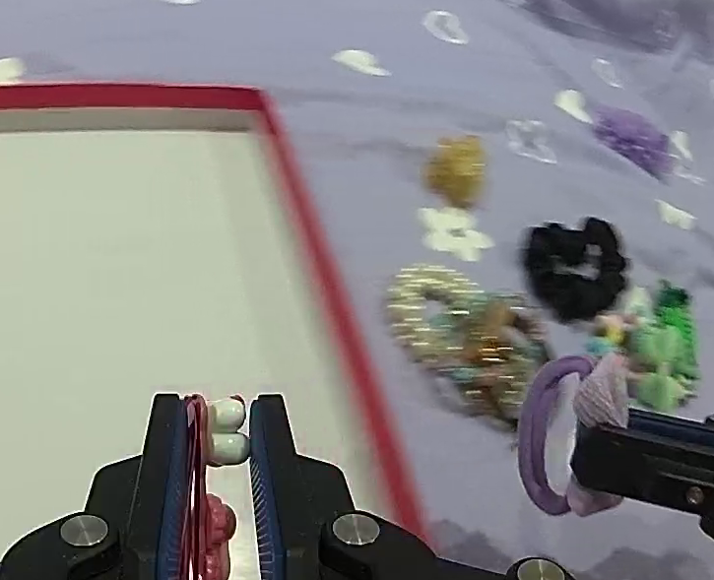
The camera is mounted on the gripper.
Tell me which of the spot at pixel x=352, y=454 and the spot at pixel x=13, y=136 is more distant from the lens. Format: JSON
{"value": "spot at pixel x=13, y=136"}
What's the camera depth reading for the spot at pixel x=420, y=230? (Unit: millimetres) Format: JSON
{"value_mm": 334}
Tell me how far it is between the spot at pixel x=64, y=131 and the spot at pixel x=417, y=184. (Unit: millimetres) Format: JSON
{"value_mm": 203}
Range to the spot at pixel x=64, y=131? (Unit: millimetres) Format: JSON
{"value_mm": 290}
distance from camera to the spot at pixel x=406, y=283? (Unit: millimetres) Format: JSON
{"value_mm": 292}
